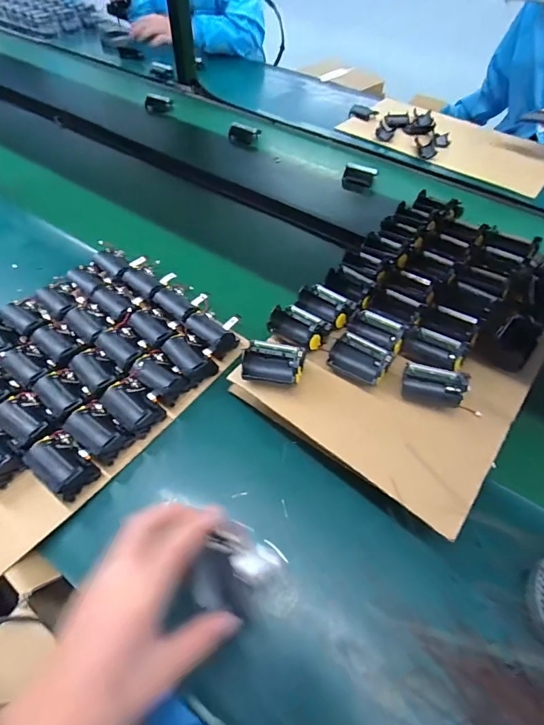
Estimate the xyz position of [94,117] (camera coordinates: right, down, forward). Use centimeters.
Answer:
(-57.9, -79.9, 129.7)

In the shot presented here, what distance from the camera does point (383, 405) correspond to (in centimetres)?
47.4

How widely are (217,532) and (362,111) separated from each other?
3.814 feet

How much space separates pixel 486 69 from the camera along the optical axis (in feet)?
4.194

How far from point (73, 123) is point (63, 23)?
0.791m

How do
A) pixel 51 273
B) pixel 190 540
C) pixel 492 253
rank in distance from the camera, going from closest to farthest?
pixel 190 540 < pixel 492 253 < pixel 51 273

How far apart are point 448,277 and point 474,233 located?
99 mm

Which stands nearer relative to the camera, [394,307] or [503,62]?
[394,307]

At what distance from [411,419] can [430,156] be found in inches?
30.62

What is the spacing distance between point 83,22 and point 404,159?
1377 millimetres

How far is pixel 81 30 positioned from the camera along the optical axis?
1.438m

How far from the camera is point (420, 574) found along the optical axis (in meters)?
0.432

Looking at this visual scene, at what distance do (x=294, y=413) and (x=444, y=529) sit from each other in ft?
0.621

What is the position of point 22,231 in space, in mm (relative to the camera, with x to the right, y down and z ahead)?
(-449, -235, 713)

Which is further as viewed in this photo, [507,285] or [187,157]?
[187,157]

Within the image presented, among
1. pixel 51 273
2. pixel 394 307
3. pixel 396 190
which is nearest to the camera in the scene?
pixel 394 307

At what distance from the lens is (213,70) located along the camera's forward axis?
1.492 metres

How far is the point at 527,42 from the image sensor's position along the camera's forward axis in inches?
42.89

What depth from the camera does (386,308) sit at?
1.816 feet

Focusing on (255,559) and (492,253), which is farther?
(492,253)

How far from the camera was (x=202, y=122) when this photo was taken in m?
1.063

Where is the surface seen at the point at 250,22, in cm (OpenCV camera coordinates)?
(-7.0, -110.8, 129.2)

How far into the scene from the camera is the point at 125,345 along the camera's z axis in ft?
1.746
